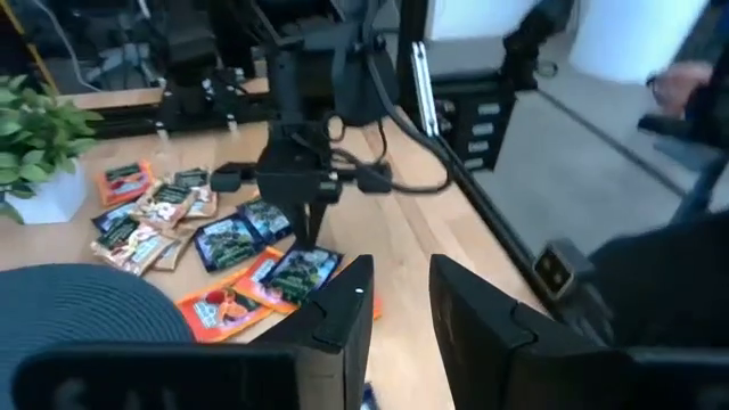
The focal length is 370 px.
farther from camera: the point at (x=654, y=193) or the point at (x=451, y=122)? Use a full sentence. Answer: Of the point at (x=654, y=193) and the point at (x=451, y=122), the one with the larger depth is the point at (x=654, y=193).
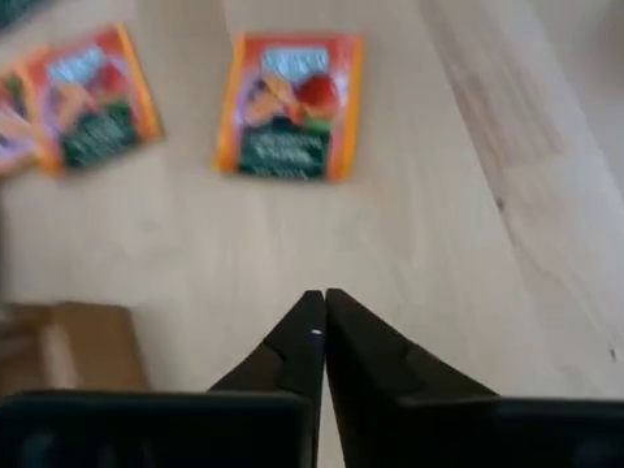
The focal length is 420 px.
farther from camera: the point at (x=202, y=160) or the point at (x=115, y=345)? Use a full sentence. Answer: Of the point at (x=202, y=160) and the point at (x=115, y=345), the one with the larger depth is the point at (x=202, y=160).
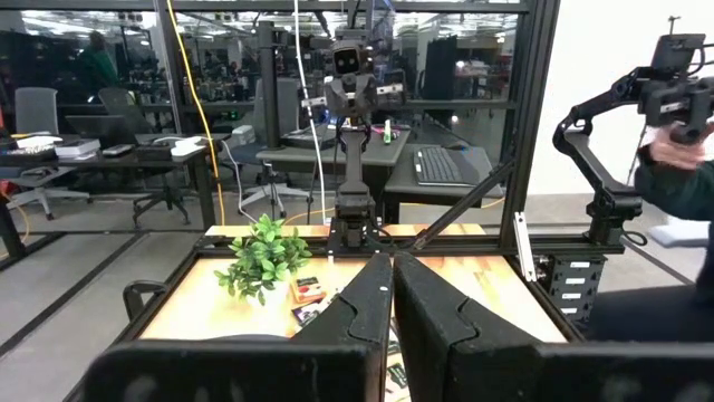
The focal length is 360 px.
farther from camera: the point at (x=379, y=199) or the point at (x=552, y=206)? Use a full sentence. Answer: Of the point at (x=379, y=199) and the point at (x=552, y=206), the one with the larger depth is the point at (x=552, y=206).
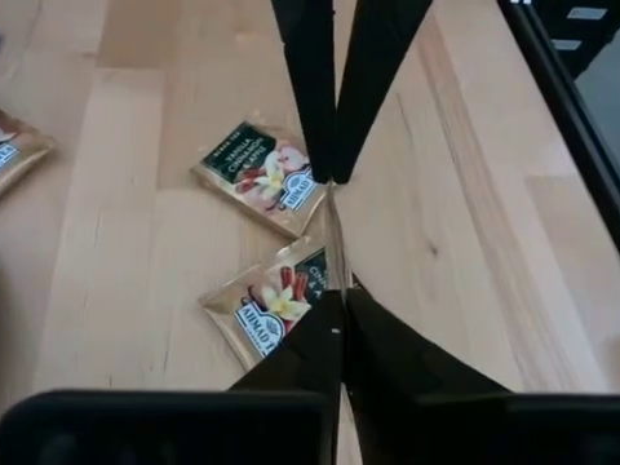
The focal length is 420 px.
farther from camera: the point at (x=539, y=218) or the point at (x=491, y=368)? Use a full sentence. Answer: Of the point at (x=539, y=218) and the point at (x=491, y=368), the one with the larger depth is the point at (x=539, y=218).
